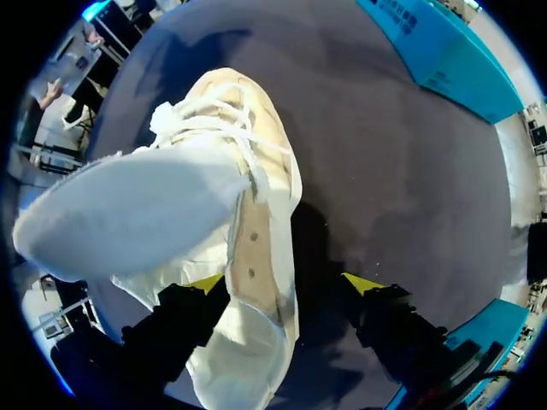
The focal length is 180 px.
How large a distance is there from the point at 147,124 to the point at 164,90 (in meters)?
0.060

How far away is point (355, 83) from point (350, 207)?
158mm

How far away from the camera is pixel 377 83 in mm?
171

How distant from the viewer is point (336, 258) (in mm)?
166

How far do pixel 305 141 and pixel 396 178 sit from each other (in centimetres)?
10.6

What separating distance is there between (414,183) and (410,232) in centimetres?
5.6

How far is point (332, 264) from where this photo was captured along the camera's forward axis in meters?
0.166

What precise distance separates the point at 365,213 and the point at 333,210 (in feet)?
0.110

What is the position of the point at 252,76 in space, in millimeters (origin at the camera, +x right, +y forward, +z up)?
(-41, 177, 167)

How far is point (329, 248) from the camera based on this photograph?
0.546 ft

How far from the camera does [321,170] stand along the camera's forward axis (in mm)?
169

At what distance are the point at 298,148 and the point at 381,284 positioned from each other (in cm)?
16.8

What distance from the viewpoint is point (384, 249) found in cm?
16.4

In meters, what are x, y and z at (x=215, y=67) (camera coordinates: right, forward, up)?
(-0.098, 0.180, 0.202)

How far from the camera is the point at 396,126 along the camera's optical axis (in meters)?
0.169

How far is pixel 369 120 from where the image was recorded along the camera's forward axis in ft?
0.557

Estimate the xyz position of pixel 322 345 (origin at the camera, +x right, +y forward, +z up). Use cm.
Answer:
(4.3, 16.1, -15.7)

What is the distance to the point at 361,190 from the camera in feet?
0.549
